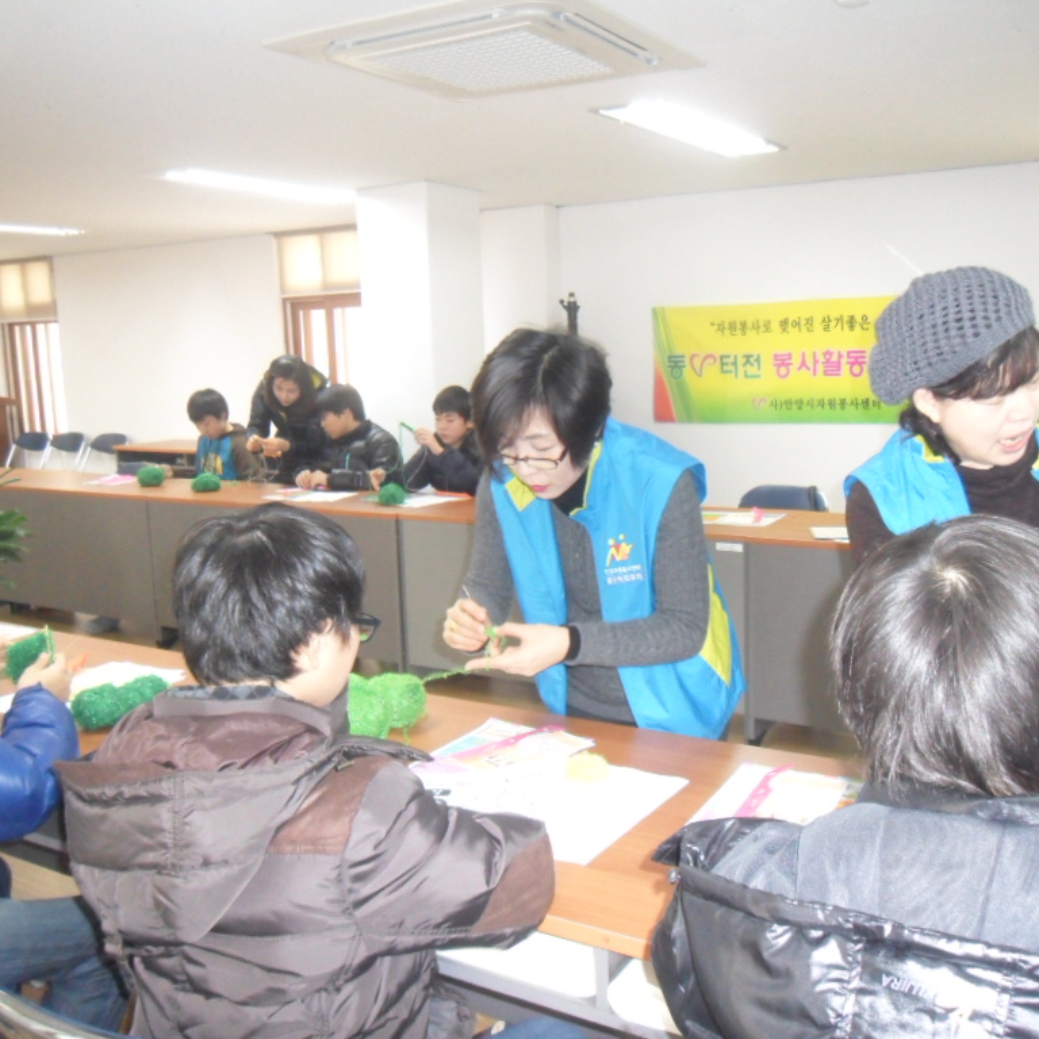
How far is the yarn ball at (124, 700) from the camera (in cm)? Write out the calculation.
Endpoints: (73, 716), (169, 687)
Physical span ≈ 17.9 cm
Span in the image = √((169 − 73)² + (716 − 687)²) = 100 px
Focal length ≈ 1080 px
Depth = focal length × physical span / span in the image = 1080 × 17.9 / 100 = 193.3 cm
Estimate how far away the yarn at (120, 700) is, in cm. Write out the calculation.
Endpoints: (72, 715), (169, 686)
Physical span ≈ 18.0 cm
Span in the image = √((169 − 72)² + (715 − 686)²) = 101 px
Depth = focal length × physical span / span in the image = 1080 × 18.0 / 101 = 192.5 cm
